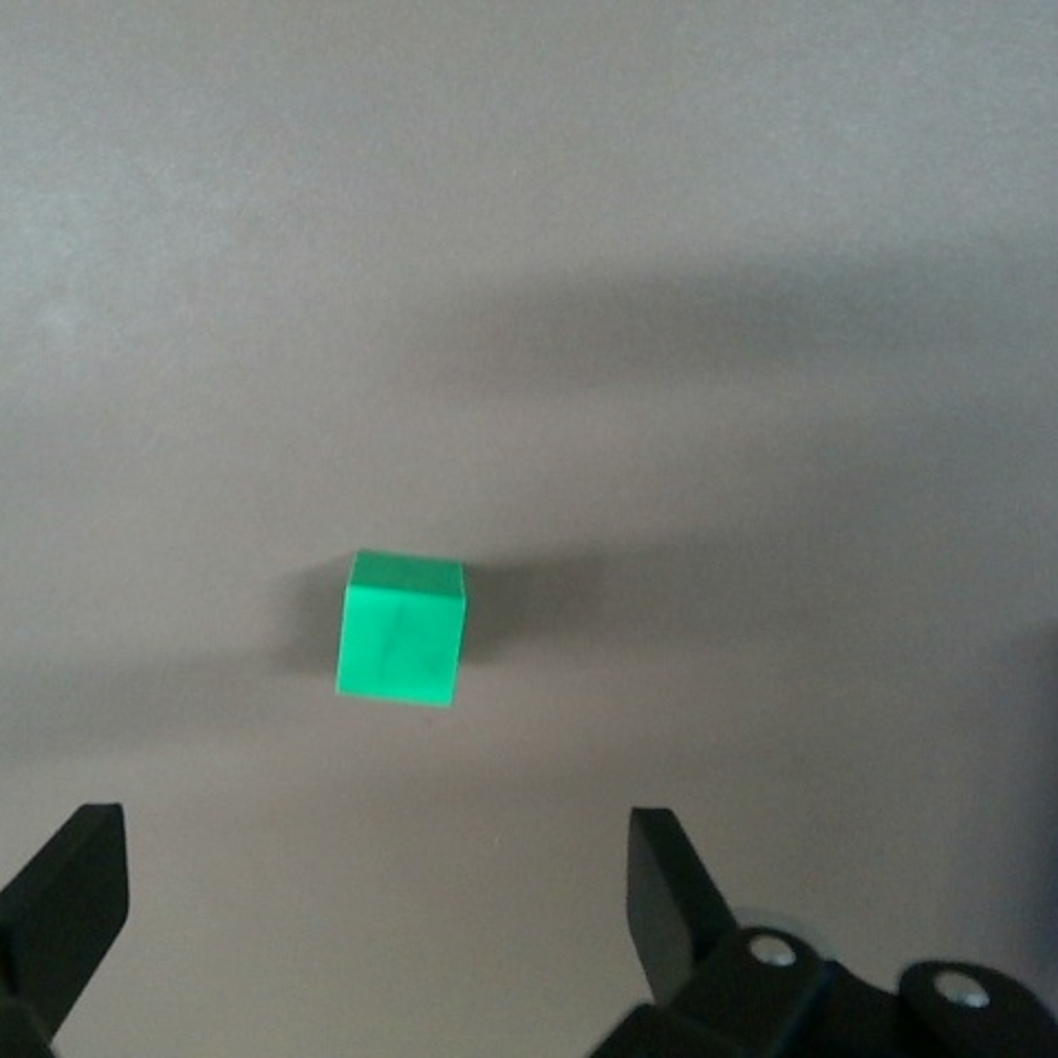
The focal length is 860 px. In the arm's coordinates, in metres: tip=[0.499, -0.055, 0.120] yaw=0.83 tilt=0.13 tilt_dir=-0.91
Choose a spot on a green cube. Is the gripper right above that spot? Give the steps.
Green cube: at (404, 611)
Spot straight below the gripper: (402, 694)
Error right in the image ~ 0.001 m
Error up in the image ~ 0.024 m
Image right, in the arm's axes = (cos(yaw), sin(yaw)) = (cos(0.83), sin(0.83)) = (0.675, 0.738)
Image up, in the arm's axes = (-sin(yaw), cos(yaw)) = (-0.738, 0.675)
Move = error right * image right + error up * image up = 0.001 * (0.675, 0.738) + 0.024 * (-0.738, 0.675) = (-0.017, 0.017) m
New position = tip + move = (0.499, -0.055) + (-0.017, 0.017) = (0.482, -0.038) m
Distance to move = sqrt((-0.017)**2 + 0.017**2) = 0.024 m
Lined up (within 0.02 m)? 0.024 >= 0.02, so no
